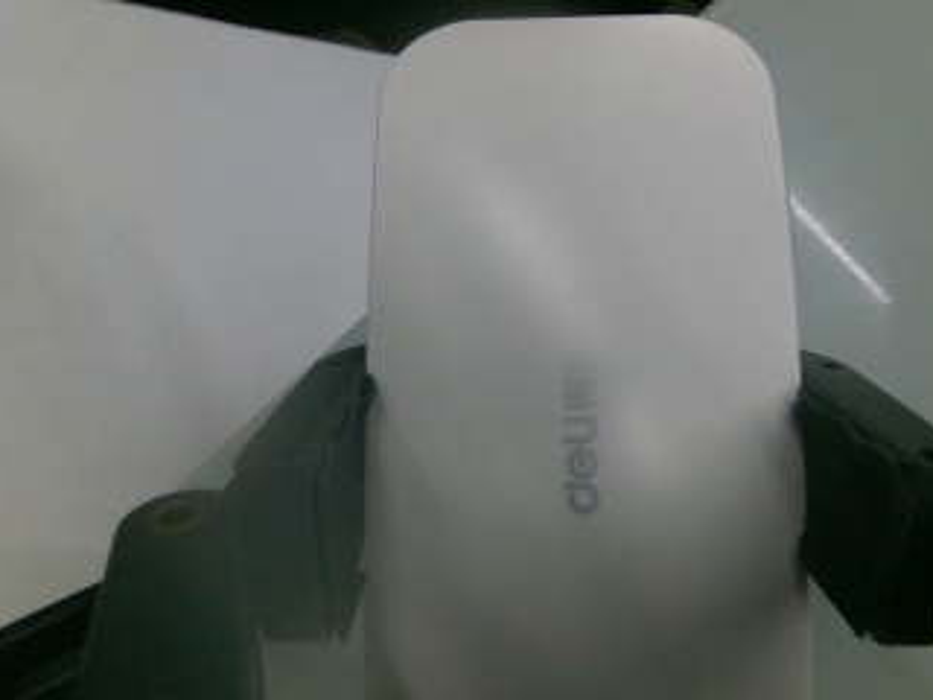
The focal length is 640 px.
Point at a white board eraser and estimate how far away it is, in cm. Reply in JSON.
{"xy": [587, 482], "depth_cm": 8.5}
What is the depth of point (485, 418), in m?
0.087
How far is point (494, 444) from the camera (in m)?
0.087
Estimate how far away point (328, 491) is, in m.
0.073
